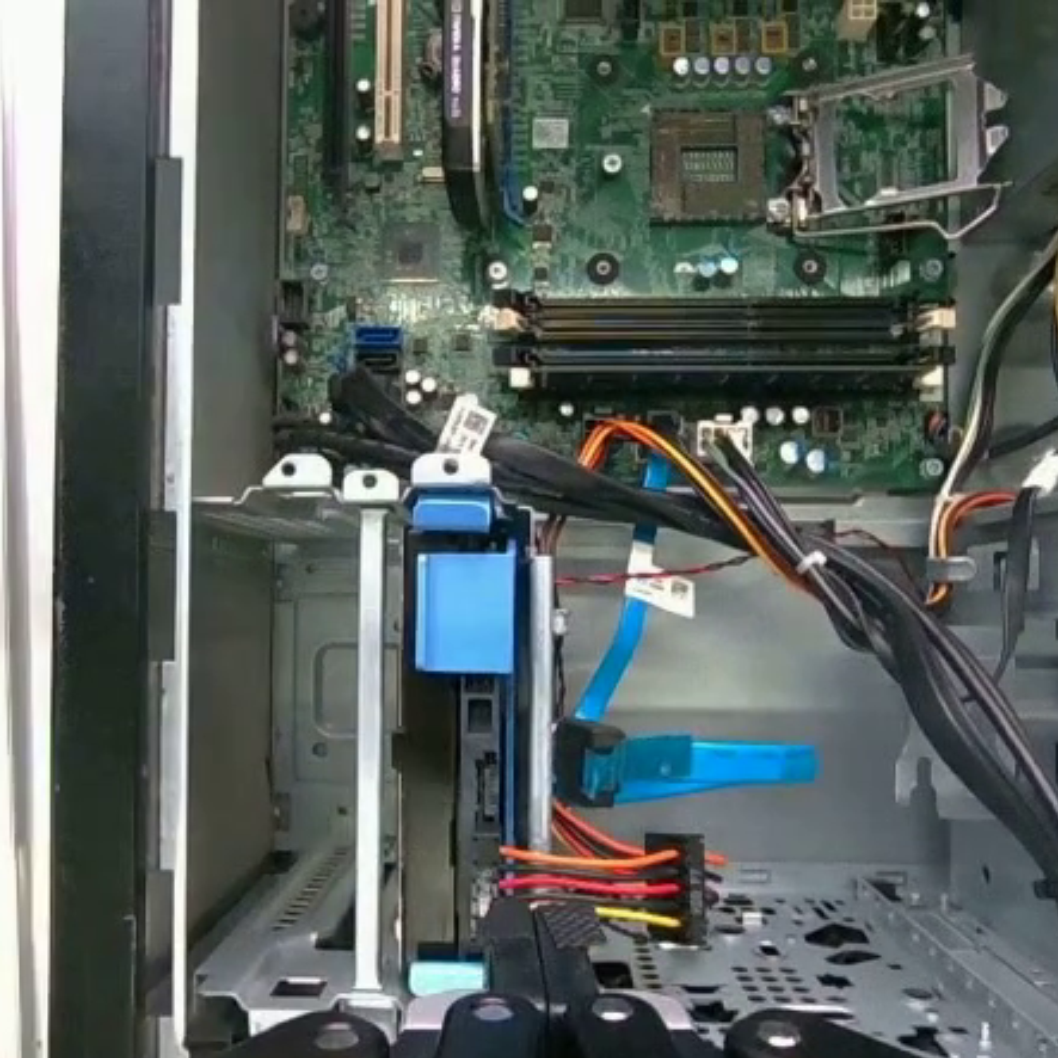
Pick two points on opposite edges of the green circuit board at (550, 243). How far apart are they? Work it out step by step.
Physical span: about 24.1 cm
Endpoints: (282, 239), (944, 250)
Span in pixels = sqrt((944 - 282)^2 + (250 - 239)^2) = 662 px
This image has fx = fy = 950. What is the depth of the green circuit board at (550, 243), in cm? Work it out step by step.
Distance = focal length * physical span / span in pixels = 950 * 24.1 / 662 = 34.6 cm
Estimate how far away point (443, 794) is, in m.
0.212
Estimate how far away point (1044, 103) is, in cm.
29.1
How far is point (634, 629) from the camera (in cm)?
29.3
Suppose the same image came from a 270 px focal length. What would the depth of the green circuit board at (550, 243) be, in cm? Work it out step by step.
Distance = focal length * physical span / span in pixels = 270 * 24.1 / 662 = 9.8 cm
